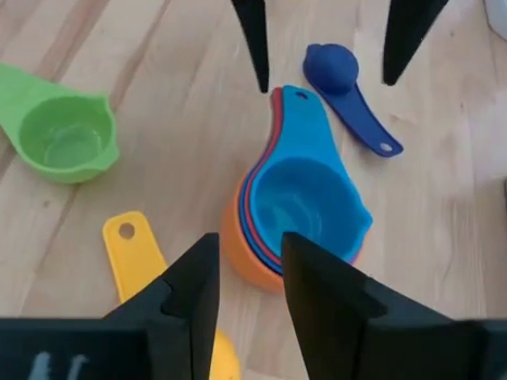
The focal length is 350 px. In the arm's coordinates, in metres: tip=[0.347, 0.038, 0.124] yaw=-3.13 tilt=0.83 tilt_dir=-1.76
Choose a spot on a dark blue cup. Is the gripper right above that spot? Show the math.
Dark blue cup: pixel (333, 68)
Going straight down, the gripper lands at: (188, 303)
Error right in the image ≈ 0.120 m
Error up in the image ≈ 0.203 m
Image right, in the arm's axes = (cos(yaw), sin(yaw)) = (cos(-3.13), sin(-3.13)) = (-1.000, -0.012)
Image up, in the arm's axes = (-sin(yaw), cos(yaw)) = (0.012, -1.000)
Move = error right × image right + error up × image up = 0.120 × (-1.000, -0.012) + 0.203 × (0.012, -1.000) = (-0.118, -0.204) m
Goal = tip + move = (0.347, 0.038) + (-0.118, -0.204) = (0.229, -0.166) m
Length of the move = √((-0.118)² + (-0.204)²) = 0.236 m
Lined up (within 0.02 m)? 0.236 ≥ 0.02, so no
